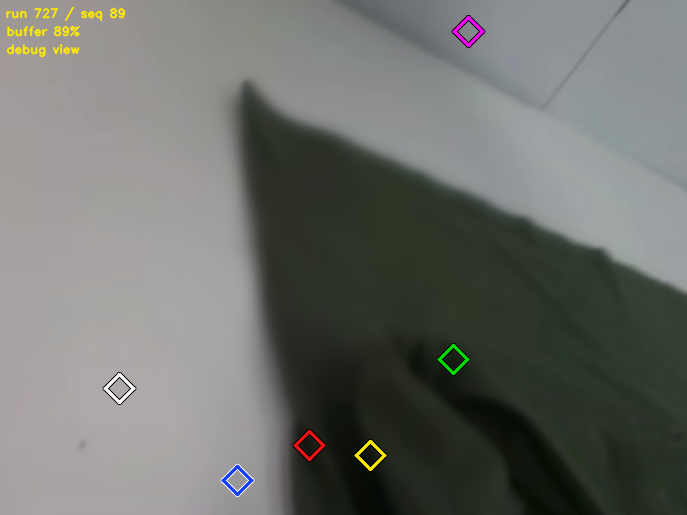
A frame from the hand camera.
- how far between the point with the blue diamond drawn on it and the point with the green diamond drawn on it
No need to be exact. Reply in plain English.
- Approximately 6 inches.
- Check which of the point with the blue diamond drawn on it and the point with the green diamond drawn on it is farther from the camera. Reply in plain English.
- The point with the green diamond drawn on it is further.
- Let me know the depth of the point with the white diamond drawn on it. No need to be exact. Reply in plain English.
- 9 inches from the camera.
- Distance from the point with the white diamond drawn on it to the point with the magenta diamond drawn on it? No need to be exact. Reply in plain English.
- Close to 29 inches.
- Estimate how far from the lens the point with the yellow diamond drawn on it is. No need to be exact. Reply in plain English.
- 11 inches.
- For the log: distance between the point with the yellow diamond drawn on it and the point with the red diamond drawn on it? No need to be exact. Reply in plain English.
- Looks like 1 inch.
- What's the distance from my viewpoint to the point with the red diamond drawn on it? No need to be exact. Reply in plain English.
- About 10 inches.
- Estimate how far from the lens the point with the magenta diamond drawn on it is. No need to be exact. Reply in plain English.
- Its depth is about 34 inches.
